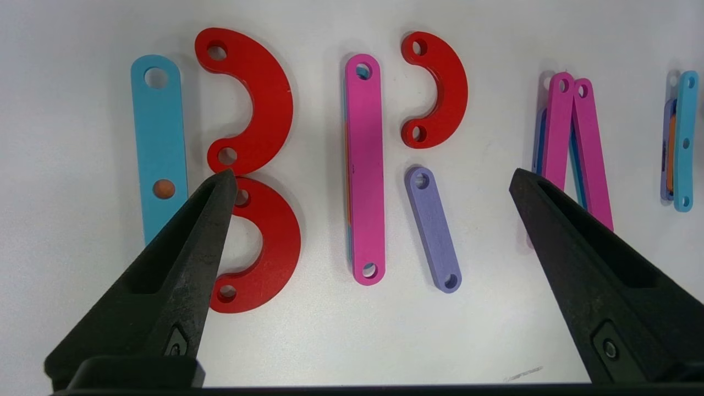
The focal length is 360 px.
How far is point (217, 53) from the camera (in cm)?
17.6
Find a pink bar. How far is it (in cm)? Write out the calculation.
Position in the image: (363, 89)
Edges: (362, 54), (369, 285)
Size in pixels = √((369 - 362)² + (285 - 54)²) = 231 px
Actual size ≈ 13.2 cm
Depth = focal length × actual size / size in pixels = 360 × 13.2 / 231 = 20.6 cm
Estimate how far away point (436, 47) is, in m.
0.21
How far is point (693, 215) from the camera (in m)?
0.33
